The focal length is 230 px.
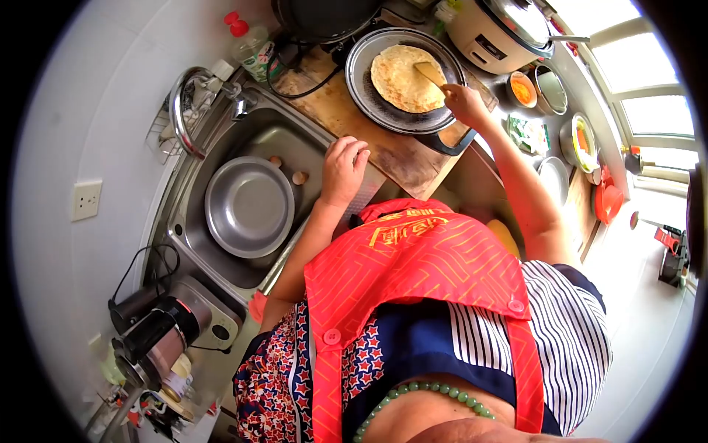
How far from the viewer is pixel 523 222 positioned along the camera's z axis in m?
0.314

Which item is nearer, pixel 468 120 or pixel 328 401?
pixel 328 401

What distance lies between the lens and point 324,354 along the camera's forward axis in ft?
0.566

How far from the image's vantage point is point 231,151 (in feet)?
2.117

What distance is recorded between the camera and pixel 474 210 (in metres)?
1.562

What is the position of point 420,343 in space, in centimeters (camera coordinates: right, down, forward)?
(4.5, 9.1, 14.7)

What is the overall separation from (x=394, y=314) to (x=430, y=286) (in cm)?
5.0

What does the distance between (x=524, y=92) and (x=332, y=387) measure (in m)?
0.875

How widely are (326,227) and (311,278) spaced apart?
0.150 m

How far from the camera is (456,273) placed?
0.170 meters

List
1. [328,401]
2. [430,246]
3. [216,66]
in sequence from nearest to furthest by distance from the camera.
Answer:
1. [328,401]
2. [430,246]
3. [216,66]

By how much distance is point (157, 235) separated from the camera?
1.770 ft

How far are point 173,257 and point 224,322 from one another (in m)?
0.297

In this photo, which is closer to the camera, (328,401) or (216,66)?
(328,401)

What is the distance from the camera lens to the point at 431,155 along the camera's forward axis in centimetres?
55.2

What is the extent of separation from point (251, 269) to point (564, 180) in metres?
1.226

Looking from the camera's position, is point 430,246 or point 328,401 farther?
point 430,246

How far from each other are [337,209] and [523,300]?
31.7 centimetres

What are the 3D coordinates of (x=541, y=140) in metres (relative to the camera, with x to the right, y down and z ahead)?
(0.610, -0.268, 0.546)

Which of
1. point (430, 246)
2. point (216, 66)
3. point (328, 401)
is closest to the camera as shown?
point (328, 401)

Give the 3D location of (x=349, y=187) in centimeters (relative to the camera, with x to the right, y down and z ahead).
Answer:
(-1.8, -5.7, 39.1)

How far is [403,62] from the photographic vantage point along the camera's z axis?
0.451 meters

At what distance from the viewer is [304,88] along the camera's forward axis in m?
0.494
